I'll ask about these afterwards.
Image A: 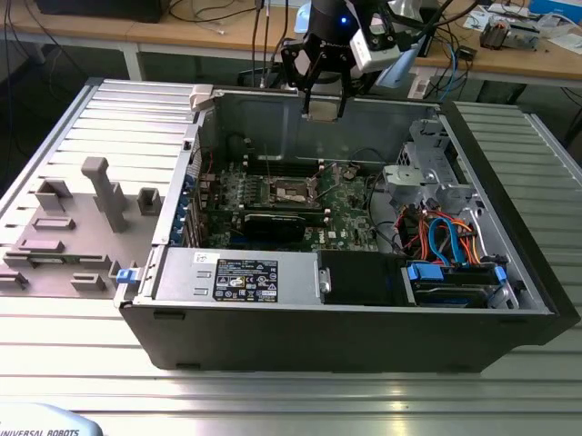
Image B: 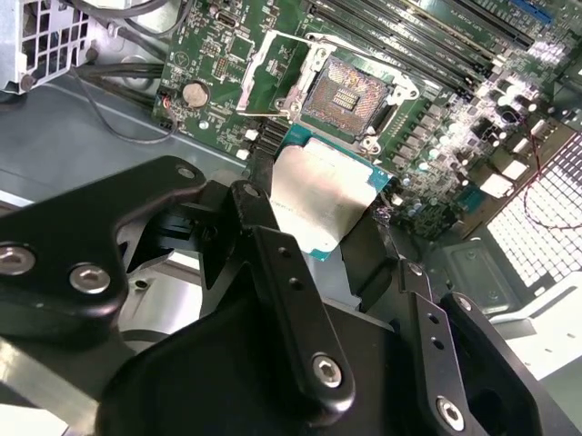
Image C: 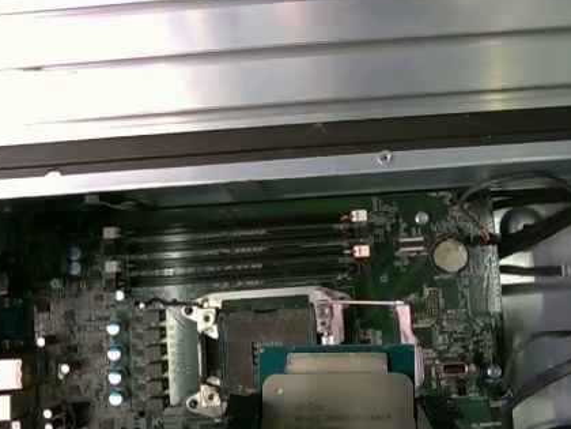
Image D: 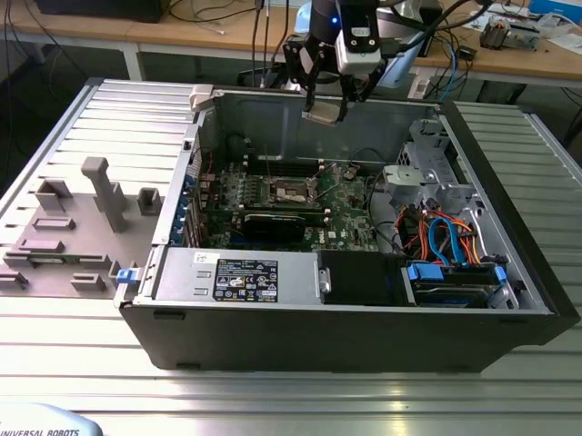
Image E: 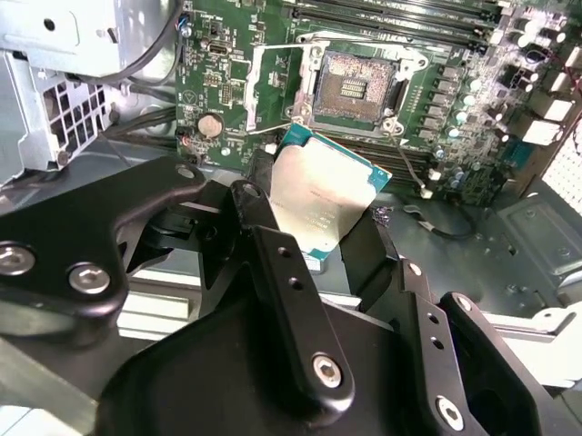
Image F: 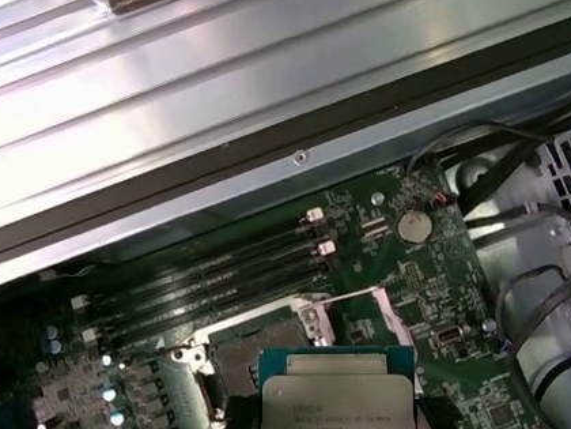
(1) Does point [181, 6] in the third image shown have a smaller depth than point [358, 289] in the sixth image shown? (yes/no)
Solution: no
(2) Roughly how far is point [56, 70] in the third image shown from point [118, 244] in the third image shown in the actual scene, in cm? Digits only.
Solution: 14.4
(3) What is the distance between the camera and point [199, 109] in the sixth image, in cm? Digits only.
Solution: 36.5
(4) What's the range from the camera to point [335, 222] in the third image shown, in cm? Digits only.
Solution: 32.7
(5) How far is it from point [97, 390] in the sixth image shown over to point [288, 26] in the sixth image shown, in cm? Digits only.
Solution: 26.4
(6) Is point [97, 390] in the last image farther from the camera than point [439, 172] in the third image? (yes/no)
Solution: yes
